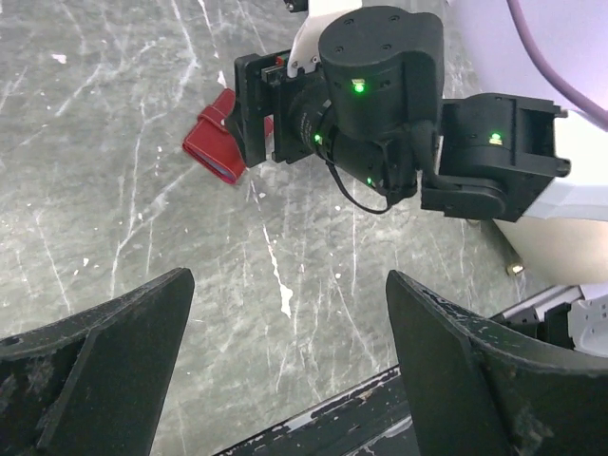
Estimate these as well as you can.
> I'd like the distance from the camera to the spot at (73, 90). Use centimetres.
38.8
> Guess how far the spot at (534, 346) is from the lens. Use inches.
2.9
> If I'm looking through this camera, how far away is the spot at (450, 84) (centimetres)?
75.1
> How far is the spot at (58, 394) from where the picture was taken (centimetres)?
7.0
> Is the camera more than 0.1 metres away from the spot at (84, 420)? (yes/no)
No
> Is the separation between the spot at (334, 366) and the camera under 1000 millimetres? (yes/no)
Yes
